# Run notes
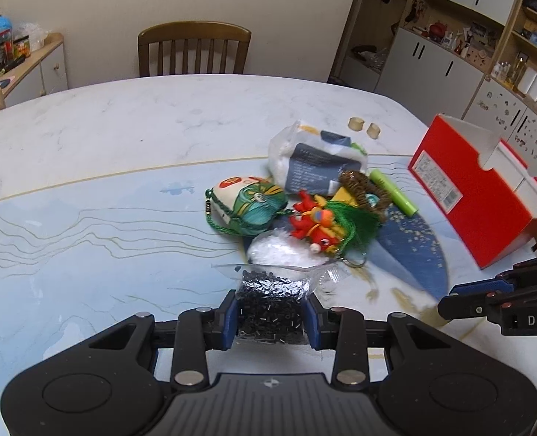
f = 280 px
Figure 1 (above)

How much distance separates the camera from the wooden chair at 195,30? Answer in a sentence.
Looking through the camera, the wooden chair at 195,30 is about 879 mm away.
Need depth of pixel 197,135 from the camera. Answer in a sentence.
The depth of pixel 197,135 is 353 mm.
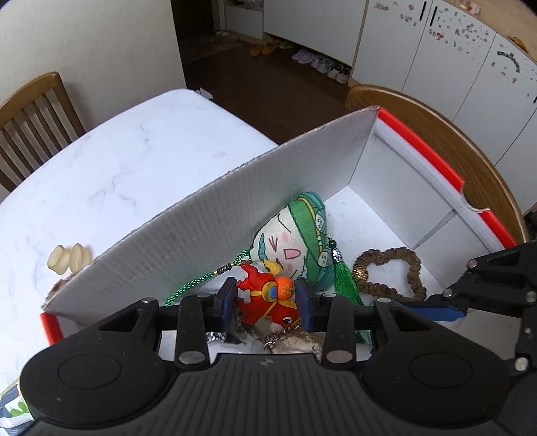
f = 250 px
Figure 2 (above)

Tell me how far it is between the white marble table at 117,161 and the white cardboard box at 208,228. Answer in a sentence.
The distance of the white marble table at 117,161 from the white cardboard box at 208,228 is about 225 mm.
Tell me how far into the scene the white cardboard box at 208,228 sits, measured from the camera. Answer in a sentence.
The camera sees the white cardboard box at 208,228 at a depth of 157 mm.
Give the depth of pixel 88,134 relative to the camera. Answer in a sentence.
From the look of it, pixel 88,134 is 317 mm from the camera.
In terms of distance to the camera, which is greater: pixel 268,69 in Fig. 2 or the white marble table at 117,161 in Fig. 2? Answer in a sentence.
Of the pair pixel 268,69 in Fig. 2 and the white marble table at 117,161 in Fig. 2, the one farther out is pixel 268,69 in Fig. 2.
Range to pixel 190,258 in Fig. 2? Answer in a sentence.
From the look of it, pixel 190,258 in Fig. 2 is 166 mm from the camera.
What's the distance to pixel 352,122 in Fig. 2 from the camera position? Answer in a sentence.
From the look of it, pixel 352,122 in Fig. 2 is 172 mm from the camera.
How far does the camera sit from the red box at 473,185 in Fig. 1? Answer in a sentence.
The camera's distance to the red box at 473,185 in Fig. 1 comes out to 295 mm.
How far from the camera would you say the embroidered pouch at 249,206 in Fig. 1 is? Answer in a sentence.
From the lens, the embroidered pouch at 249,206 in Fig. 1 is about 217 mm away.
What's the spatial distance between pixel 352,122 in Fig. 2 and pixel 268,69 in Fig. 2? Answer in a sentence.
As the crow flies, pixel 352,122 in Fig. 2 to pixel 268,69 in Fig. 2 is 2018 mm.
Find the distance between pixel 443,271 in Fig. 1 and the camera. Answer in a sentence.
Relative to the camera, pixel 443,271 in Fig. 1 sits at a depth of 275 mm.
